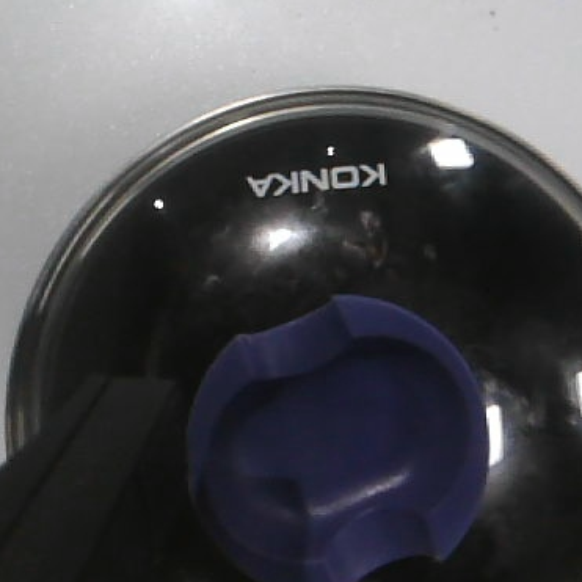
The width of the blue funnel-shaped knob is 6 cm.
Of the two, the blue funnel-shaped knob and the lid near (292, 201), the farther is the lid.
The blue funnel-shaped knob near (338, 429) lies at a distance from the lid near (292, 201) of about 6 cm.
